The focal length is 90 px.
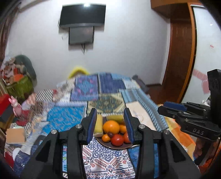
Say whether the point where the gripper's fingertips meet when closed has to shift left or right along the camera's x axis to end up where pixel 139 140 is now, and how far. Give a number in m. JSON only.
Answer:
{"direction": "right", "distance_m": 0.026}

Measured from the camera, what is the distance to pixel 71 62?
4.181 feet

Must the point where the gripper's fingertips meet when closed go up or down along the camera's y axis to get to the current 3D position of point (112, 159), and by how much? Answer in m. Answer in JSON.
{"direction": "down", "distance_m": 0.207}

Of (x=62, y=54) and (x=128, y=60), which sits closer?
(x=62, y=54)

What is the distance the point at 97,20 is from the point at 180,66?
6.551ft

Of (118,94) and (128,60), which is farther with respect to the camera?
(128,60)

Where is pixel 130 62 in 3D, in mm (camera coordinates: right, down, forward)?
(408, -528, 1639)

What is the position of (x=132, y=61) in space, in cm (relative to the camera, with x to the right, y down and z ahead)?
(45.0, -56.7, 163.1)

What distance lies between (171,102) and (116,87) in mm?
523

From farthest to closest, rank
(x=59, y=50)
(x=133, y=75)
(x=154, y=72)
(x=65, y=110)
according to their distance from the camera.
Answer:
(x=154, y=72) > (x=133, y=75) > (x=59, y=50) > (x=65, y=110)

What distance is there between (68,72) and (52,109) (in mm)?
1048

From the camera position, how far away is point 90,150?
0.24 m

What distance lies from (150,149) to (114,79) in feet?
2.33

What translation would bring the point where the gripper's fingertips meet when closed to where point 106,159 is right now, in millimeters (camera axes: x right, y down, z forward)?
(-17, 206, 82)

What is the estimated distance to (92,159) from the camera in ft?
0.69

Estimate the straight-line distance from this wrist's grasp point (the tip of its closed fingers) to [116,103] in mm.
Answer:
411

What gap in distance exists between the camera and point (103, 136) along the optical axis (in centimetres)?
27.7

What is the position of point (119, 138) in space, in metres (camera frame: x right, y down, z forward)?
(0.031, 0.178, 0.263)

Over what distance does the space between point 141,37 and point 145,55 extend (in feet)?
1.41

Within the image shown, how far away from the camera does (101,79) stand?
72.6 cm

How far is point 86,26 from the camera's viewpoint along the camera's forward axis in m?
1.01

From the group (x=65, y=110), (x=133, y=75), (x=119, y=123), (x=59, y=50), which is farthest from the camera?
(x=133, y=75)

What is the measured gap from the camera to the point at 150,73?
6.373ft

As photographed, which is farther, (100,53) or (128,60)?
(128,60)

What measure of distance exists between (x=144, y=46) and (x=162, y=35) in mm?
745

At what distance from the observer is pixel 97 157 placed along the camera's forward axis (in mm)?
223

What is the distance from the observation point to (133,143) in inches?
2.50
